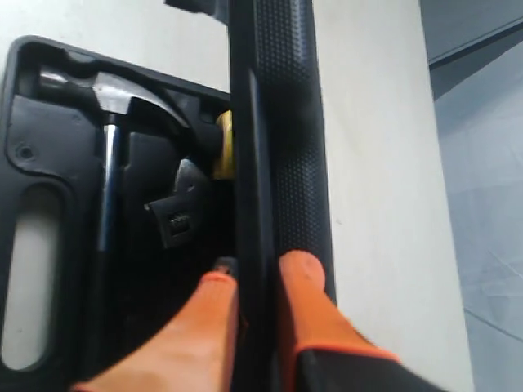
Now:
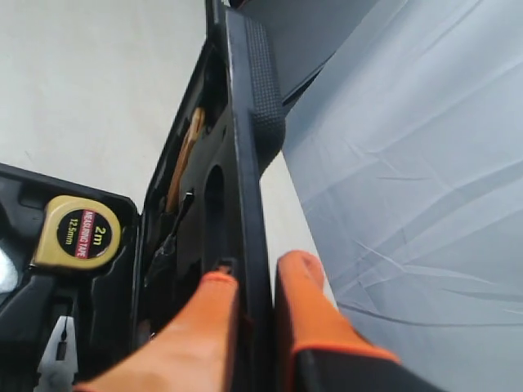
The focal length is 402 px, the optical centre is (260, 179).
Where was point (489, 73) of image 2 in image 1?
out of view
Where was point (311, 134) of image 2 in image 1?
[468, 128]
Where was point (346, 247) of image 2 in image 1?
[478, 252]
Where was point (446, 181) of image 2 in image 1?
out of view
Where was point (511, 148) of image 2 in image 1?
out of view
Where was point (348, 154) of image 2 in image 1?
[509, 162]
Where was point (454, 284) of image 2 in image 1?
out of view
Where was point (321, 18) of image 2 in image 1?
out of view
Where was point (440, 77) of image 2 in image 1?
out of view
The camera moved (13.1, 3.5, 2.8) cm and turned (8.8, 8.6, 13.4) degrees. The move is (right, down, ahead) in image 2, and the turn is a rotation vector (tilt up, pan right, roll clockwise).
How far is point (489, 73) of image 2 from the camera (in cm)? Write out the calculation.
In image 1: out of view, so can't triangulate
Depth: about 46.8 cm
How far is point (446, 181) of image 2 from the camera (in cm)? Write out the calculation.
In image 1: out of view, so can't triangulate
Depth: about 50.2 cm
